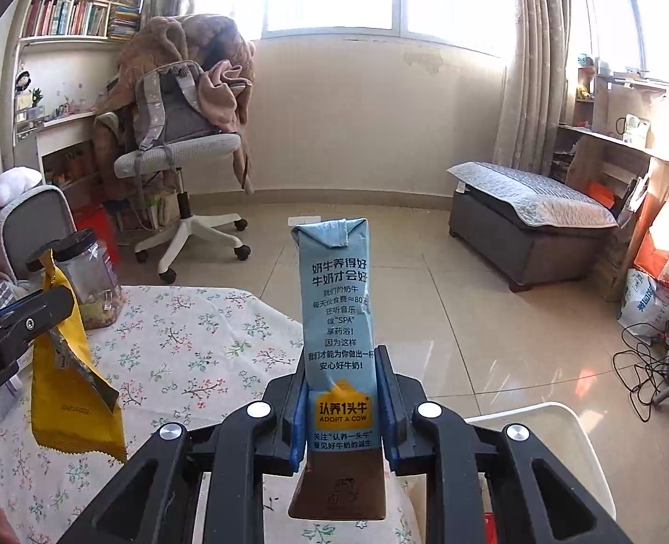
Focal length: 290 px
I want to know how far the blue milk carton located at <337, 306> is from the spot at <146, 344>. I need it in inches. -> 16.2 inches
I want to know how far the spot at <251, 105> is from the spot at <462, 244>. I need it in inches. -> 55.5 inches
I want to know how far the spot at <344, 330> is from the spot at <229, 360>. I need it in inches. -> 12.7 inches
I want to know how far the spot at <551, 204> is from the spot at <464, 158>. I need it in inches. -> 35.6 inches
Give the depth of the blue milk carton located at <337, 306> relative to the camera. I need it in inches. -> 4.0 inches
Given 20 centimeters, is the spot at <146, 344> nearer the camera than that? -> No
